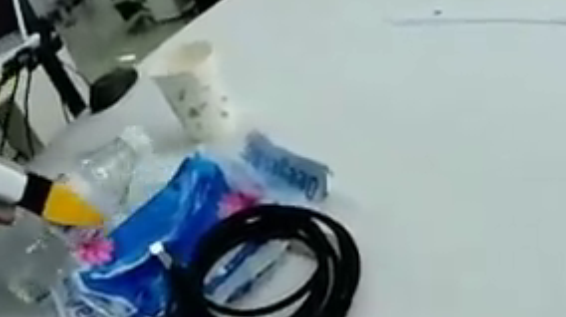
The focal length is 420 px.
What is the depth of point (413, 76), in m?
0.391
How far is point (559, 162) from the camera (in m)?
0.248
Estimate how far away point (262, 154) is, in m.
0.325
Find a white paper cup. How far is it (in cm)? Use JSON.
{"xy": [186, 76], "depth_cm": 36.1}
